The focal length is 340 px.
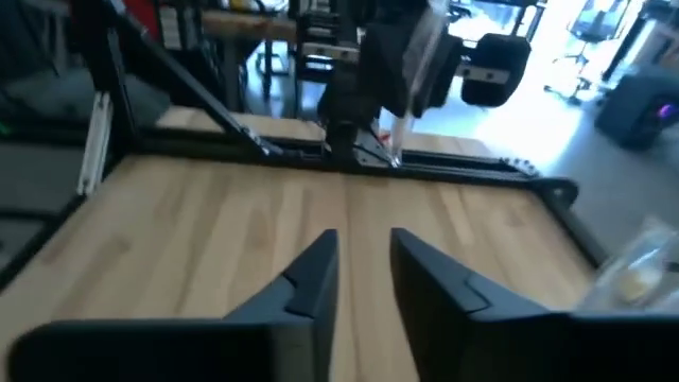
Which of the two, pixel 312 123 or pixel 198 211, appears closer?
pixel 198 211

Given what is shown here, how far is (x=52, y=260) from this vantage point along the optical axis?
1.285ft

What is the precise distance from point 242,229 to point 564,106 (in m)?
3.848

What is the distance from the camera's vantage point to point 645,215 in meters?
2.070

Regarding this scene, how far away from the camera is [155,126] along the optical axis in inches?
24.10

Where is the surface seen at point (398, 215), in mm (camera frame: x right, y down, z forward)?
(93, 44, 529)

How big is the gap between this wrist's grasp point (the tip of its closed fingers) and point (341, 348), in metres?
0.284

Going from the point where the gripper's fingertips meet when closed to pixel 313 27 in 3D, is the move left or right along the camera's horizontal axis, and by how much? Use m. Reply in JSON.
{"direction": "left", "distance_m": 0.031}

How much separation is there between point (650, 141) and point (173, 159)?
357.3 cm

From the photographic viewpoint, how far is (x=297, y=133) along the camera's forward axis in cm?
67.7

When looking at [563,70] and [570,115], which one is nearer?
[570,115]

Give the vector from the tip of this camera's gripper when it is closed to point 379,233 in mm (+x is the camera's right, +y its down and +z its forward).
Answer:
(49, 48, 385)

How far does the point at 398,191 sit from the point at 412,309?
19.76 inches

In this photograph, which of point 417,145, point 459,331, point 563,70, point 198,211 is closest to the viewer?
point 459,331

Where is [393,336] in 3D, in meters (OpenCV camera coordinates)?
(0.060, 0.161, 0.369)

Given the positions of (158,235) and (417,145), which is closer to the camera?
(158,235)

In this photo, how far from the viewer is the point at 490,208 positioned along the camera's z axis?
57.1cm

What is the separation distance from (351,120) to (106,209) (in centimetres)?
37.9

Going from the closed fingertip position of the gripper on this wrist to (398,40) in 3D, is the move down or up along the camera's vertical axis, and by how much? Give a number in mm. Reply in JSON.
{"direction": "up", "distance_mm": 124}

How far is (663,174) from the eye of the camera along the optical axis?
2510 mm

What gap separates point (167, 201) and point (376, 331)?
13.43 inches

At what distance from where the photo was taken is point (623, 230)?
76.03 inches

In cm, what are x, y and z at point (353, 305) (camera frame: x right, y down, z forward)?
(1.9, 13.5, 39.6)

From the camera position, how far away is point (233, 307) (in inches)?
14.76

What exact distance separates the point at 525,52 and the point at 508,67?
0.052 ft

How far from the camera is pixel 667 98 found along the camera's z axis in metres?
2.555

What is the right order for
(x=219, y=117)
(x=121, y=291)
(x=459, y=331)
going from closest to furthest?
(x=459, y=331) < (x=121, y=291) < (x=219, y=117)
